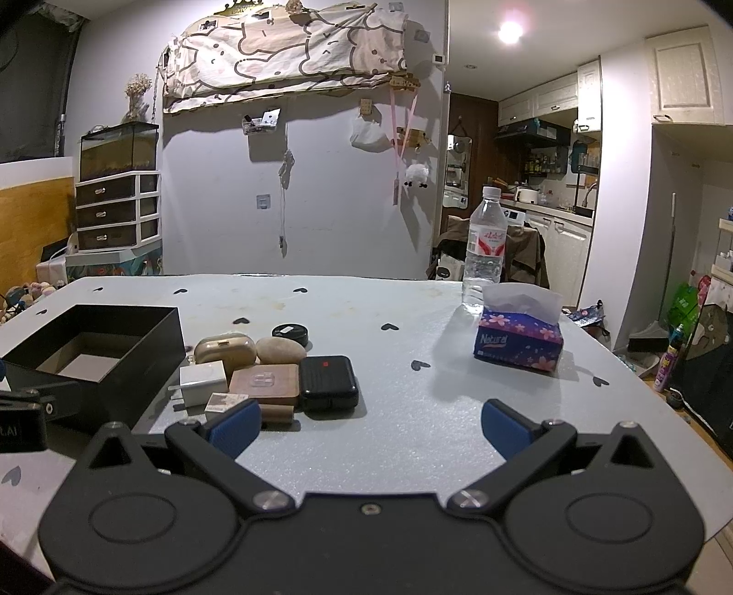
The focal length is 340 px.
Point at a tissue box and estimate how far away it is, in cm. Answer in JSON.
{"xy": [520, 341], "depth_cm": 40.4}
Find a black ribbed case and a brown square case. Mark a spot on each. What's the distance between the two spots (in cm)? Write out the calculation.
Black ribbed case: at (328, 382), depth ≈ 33.4 cm
Brown square case: at (266, 382), depth ≈ 33.3 cm
Difference across the image ≈ 6.4 cm
Depth difference = 33.4 − 33.3 = 0.1 cm
Total distance = √(difference across the image² + depth difference²) = √(6.4² + 0.1²) = 6.4 cm
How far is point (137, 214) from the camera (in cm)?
98.1
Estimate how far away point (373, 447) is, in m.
0.281
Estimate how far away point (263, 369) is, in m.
0.357
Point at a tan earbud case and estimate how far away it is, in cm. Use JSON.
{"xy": [225, 350], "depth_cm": 35.1}
